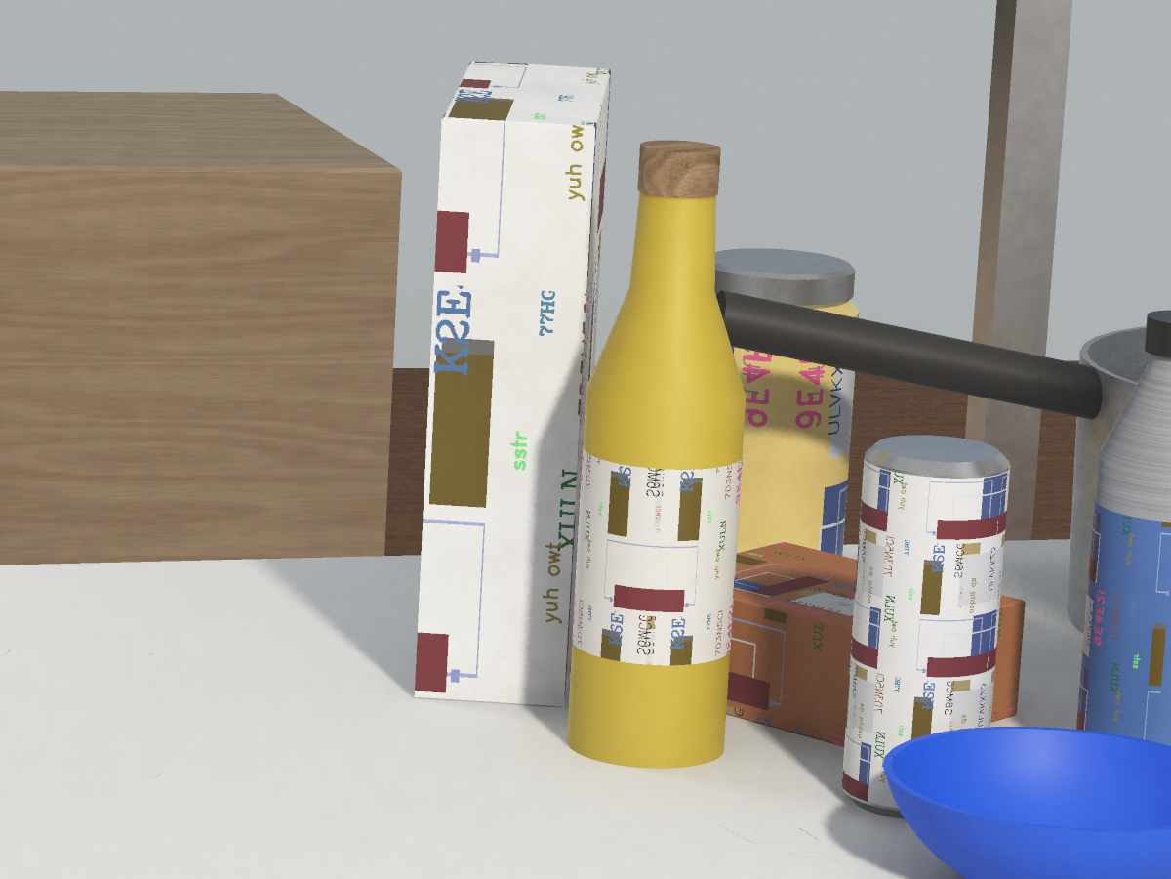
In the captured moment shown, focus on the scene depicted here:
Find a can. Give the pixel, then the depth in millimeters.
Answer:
(922,601), 1668 millimeters

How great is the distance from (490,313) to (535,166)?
0.197 ft

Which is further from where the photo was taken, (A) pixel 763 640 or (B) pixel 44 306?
(B) pixel 44 306

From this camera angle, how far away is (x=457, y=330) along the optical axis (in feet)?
5.842

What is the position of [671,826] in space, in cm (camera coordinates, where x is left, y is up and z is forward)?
(-3.1, -13.9, 166.5)

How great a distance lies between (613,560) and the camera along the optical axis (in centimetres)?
172.4

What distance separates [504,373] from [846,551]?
352mm

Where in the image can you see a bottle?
[660,490]

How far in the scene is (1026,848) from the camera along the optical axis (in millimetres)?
1563

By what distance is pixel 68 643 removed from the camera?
1866 millimetres

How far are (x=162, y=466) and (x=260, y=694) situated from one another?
105.80 inches

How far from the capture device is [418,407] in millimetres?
6273

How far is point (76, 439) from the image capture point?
4445mm

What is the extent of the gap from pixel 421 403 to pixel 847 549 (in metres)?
4.217

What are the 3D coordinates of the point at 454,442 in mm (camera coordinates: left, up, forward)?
(51, -1, 1790)

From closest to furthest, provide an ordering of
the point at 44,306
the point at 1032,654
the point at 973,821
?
the point at 973,821
the point at 1032,654
the point at 44,306

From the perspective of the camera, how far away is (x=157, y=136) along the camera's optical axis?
4600 millimetres

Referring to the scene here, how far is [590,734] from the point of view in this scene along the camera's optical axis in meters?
1.743

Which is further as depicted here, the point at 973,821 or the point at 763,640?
the point at 763,640
